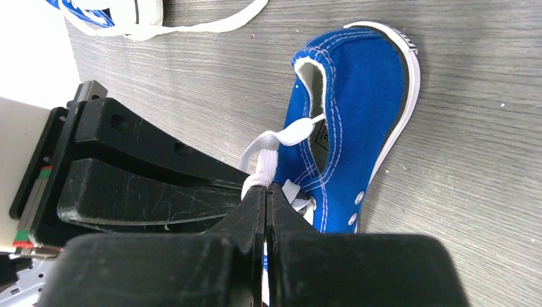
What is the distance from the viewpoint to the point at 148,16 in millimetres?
270

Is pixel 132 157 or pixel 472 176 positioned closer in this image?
pixel 132 157

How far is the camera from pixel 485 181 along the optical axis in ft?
0.49

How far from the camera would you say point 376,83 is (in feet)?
0.44

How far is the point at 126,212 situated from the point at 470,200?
17.7cm

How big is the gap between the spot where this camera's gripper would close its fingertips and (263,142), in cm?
3.7

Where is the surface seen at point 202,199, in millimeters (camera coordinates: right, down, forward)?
(-35, 23, 138)

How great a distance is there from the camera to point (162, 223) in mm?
124

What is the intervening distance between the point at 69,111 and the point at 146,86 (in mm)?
289

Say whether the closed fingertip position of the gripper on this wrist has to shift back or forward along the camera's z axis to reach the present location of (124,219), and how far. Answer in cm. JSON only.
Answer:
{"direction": "back", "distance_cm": 3.9}

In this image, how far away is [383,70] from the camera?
0.13 metres

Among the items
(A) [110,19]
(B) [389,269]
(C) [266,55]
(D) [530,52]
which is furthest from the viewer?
(A) [110,19]

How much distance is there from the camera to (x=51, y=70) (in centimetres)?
58.9

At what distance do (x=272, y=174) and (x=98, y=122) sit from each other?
3.24 inches

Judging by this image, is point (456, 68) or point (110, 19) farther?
point (110, 19)

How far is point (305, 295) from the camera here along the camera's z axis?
0.099 ft

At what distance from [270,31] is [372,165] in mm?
131

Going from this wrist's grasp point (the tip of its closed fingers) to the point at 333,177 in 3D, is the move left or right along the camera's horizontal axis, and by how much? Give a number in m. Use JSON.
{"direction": "right", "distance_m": 0.036}

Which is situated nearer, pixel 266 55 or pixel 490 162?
pixel 490 162

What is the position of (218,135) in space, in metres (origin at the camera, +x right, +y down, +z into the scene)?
(-0.059, -0.021, 0.301)

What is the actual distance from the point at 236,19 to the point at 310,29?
0.239 ft

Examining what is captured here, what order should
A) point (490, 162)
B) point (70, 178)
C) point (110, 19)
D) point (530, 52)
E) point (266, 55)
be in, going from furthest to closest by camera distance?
point (110, 19), point (266, 55), point (490, 162), point (530, 52), point (70, 178)

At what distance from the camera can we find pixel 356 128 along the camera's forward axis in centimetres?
13.7

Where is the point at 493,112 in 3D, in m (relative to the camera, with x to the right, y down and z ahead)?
(0.111, -0.021, 0.137)

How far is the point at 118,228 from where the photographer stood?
0.12 m

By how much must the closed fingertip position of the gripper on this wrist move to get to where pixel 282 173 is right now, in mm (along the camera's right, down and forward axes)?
(9, -6, 16)

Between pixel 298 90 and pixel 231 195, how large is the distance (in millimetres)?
65
